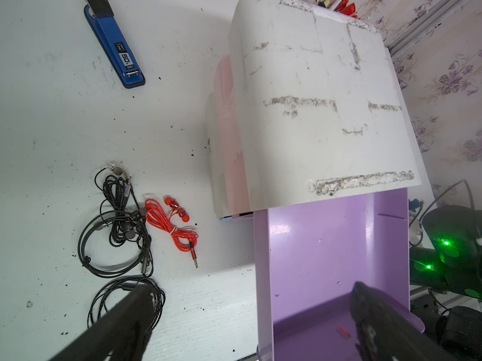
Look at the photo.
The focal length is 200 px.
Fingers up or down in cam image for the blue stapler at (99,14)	up
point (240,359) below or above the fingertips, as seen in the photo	below
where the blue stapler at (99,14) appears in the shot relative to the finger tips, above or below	above
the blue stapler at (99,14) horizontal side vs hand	left
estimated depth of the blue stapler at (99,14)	31 cm
